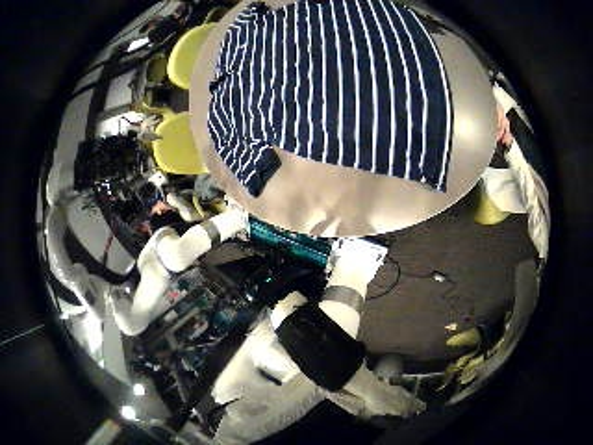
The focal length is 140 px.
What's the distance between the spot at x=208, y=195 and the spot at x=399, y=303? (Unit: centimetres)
234.4 centimetres
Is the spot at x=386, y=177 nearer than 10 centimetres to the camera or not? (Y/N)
N
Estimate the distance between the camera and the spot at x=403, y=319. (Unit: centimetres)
108.8 centimetres
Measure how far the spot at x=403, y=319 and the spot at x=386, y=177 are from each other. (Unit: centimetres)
188.4 centimetres
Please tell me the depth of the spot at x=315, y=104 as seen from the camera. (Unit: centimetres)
20.2 centimetres
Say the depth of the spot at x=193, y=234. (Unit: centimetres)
38.8 centimetres
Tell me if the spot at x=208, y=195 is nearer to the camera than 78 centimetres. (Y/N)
N
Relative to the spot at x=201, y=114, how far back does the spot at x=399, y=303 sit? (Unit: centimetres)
69.8 centimetres
